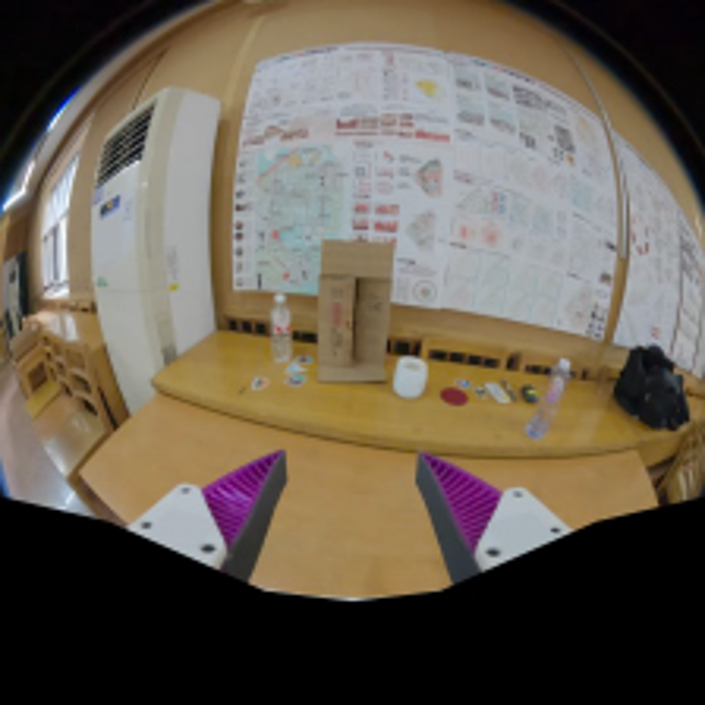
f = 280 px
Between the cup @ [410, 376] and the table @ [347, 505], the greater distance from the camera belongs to the cup.
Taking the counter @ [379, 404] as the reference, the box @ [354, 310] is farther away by 13.2 cm.
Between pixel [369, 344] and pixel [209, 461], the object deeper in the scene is pixel [369, 344].
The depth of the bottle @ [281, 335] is 87.7 cm.
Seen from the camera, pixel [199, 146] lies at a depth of 69.2 cm.
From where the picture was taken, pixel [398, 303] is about 101.5 cm away.
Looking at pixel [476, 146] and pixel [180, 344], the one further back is pixel [180, 344].
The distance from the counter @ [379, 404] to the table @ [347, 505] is 31.3 cm.
